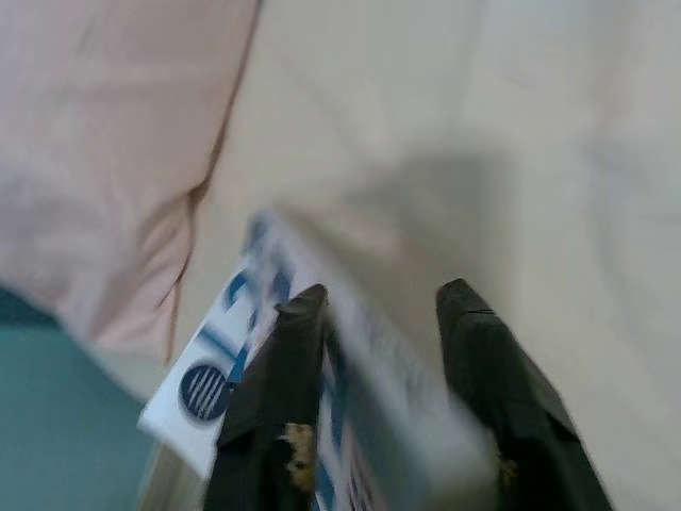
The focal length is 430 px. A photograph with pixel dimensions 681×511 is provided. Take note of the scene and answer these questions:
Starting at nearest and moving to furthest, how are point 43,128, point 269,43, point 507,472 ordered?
point 507,472
point 43,128
point 269,43

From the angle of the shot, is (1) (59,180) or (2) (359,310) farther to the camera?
(1) (59,180)

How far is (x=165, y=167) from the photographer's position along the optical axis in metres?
0.272

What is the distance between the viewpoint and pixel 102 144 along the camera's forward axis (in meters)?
0.242

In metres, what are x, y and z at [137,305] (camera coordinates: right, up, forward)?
(-0.155, -0.041, 0.326)

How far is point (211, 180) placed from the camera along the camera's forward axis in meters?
0.309

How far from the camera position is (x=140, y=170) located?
0.259 m

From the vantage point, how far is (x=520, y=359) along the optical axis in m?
0.074

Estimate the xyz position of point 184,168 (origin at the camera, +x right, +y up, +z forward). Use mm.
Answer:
(-103, 54, 282)

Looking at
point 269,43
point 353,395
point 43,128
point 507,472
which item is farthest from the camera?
point 269,43

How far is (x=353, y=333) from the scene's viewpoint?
0.092 metres

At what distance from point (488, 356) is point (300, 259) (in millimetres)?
84

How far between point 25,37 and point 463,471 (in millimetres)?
273

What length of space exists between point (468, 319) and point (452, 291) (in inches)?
0.52

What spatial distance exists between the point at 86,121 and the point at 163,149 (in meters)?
0.044

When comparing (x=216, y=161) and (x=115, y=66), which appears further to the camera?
(x=216, y=161)

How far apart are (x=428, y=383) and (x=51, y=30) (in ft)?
0.833

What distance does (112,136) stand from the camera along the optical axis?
24.3 centimetres

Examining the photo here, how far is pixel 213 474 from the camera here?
0.063 metres

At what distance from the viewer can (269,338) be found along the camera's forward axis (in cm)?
8.1

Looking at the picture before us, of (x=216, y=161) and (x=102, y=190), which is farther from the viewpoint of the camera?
(x=216, y=161)

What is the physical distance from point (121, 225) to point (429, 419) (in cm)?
25.5

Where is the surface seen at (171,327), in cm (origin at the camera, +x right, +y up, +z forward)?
(-13.2, -6.0, 33.5)
